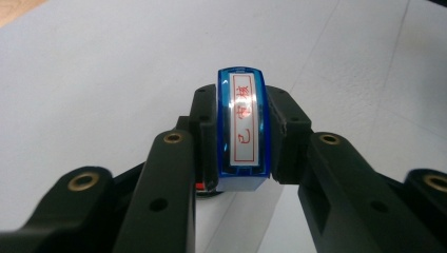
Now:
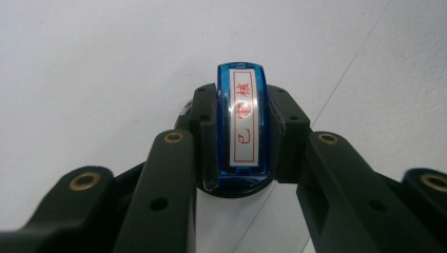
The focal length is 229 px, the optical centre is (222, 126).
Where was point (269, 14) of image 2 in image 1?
[226, 61]
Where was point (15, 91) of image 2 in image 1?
[39, 137]
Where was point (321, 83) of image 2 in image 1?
hidden
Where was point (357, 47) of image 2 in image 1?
[295, 78]
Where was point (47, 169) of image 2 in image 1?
hidden
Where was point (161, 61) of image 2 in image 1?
[147, 104]
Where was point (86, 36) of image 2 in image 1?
[90, 91]
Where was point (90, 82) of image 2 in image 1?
[94, 125]
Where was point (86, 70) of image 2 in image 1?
[92, 116]
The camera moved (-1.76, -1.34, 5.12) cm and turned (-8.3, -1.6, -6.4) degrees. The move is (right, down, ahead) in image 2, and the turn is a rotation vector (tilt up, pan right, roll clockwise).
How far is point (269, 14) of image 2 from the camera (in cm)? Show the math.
Match in image 1: (226, 61)
Lens distortion: small
Corrected for the turn = (226, 61) rotated by (8.3, 1.6, 6.4) degrees = (242, 25)
Disparity in x = 242 - 269 = -27 px
Pixels from centre = 242 - 222 = 20 px
Depth = (focal length * move right - pixels from centre * move ahead) / disparity = (229 * (-1.76) - 20 * 5.12) / (-27) = (-403.04 - 102.4) / (-27) = -505.44 / (-27) = 18.7 cm
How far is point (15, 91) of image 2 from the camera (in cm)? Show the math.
Match in image 1: (39, 137)
Lens distortion: small
Corrected for the turn = (39, 137) rotated by (8.3, 1.6, 6.4) degrees = (49, 84)
Disparity in x = 49 - 15 = 34 px
Pixels from centre = 49 - 222 = -173 px
Depth = (focal length * move right - pixels from centre * move ahead) / disparity = (229 * (-1.76) - (-173) * 5.12) / 34 = (-403.04 - (-885.76)) / 34 = 482.72 / 34 = 14.2 cm
